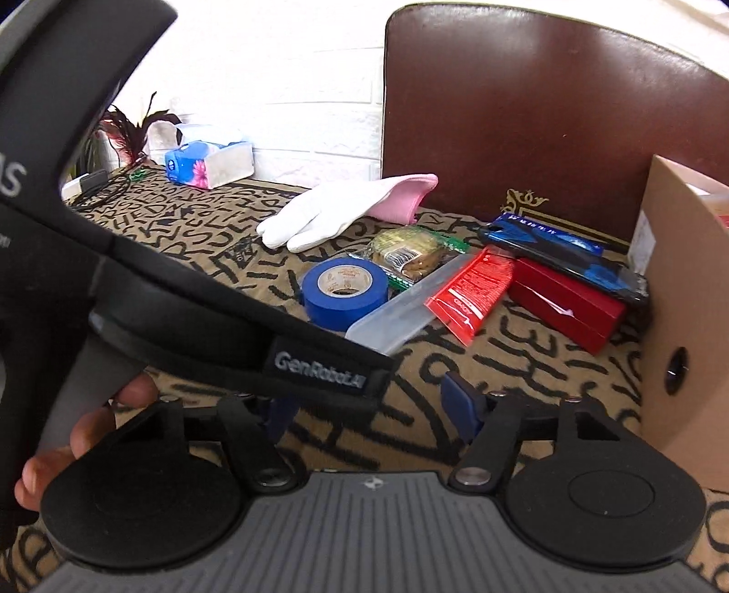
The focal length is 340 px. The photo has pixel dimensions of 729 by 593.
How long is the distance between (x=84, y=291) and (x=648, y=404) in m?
0.249

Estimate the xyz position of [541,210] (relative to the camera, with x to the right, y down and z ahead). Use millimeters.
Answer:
(186, -94, 337)

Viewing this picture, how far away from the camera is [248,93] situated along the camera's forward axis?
45.5 centimetres

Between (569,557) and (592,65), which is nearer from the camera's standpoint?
(569,557)

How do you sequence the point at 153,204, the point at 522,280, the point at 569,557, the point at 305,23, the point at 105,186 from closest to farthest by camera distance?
the point at 569,557
the point at 522,280
the point at 305,23
the point at 153,204
the point at 105,186

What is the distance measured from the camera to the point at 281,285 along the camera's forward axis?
9.93 inches

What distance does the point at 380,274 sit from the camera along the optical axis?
232mm

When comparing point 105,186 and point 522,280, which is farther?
point 105,186

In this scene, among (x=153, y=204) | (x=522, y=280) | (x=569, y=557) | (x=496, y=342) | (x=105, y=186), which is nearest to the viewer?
(x=569, y=557)

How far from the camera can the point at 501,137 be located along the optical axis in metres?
0.319

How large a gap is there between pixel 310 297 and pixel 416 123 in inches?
10.39

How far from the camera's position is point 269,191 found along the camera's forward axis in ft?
1.427

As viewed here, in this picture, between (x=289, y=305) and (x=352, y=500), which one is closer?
(x=352, y=500)

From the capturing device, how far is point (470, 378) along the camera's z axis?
180 mm

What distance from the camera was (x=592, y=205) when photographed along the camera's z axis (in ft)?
0.987

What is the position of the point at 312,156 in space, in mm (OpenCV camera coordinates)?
(-90, -206, 467)

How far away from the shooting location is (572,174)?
0.298 m

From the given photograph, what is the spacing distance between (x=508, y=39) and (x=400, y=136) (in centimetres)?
17.6

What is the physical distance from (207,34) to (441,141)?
0.481 m

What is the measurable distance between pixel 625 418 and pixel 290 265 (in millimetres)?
266

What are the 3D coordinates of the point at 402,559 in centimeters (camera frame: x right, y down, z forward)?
(0.4, 3.8, 3.8)

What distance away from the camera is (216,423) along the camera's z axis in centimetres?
8.0

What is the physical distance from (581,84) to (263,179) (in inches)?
19.22
